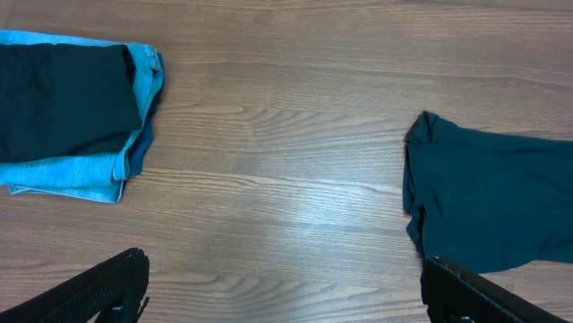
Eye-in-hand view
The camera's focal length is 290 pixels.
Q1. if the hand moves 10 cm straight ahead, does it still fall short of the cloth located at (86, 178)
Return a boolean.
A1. true

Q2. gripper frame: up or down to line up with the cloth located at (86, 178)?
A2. down

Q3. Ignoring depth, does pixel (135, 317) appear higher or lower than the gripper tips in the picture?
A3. lower

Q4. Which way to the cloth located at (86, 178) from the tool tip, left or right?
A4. left

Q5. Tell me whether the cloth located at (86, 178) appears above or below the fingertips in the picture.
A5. above

